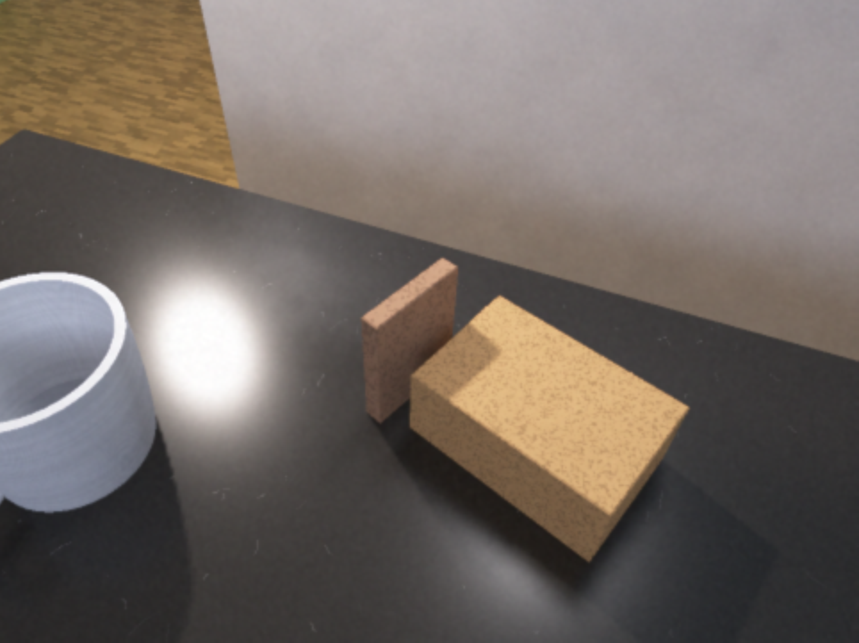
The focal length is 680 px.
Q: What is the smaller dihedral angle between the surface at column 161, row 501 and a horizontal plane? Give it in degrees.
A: 0 degrees
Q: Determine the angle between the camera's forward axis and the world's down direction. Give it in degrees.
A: 42 degrees
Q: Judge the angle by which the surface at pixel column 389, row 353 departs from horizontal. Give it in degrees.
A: 90 degrees
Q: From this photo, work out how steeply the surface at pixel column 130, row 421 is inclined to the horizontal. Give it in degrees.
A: 86 degrees
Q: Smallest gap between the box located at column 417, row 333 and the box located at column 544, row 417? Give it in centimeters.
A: 1.2 cm
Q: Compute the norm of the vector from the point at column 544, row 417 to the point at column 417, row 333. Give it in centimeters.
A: 7.6 cm
